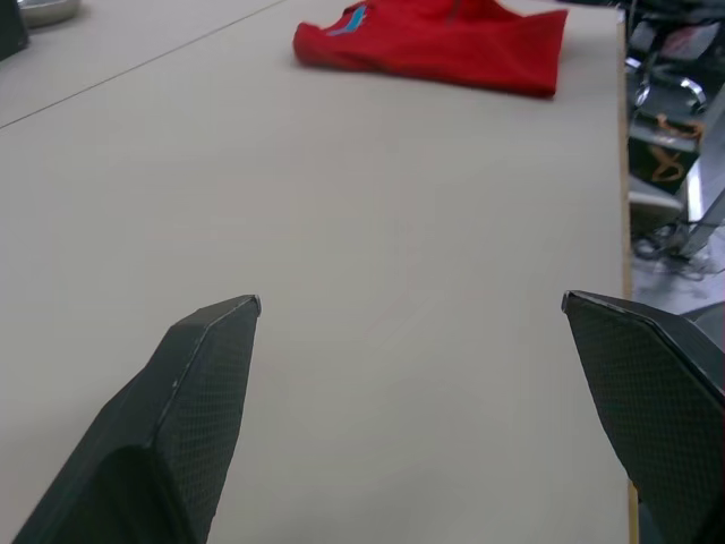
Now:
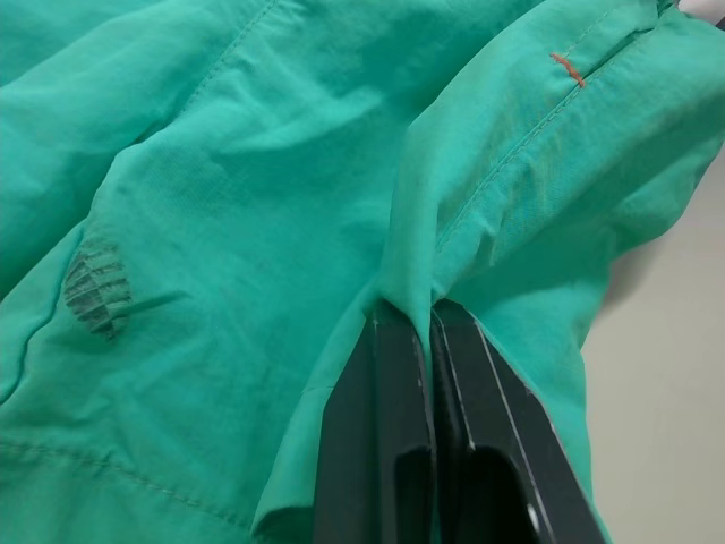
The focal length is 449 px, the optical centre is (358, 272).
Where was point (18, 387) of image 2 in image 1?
out of view
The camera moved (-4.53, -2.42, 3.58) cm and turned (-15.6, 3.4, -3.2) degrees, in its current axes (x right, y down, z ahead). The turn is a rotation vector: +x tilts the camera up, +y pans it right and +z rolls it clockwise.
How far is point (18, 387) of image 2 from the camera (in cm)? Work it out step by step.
Match in image 1: out of view, so can't triangulate
Depth ≈ 8.5 cm
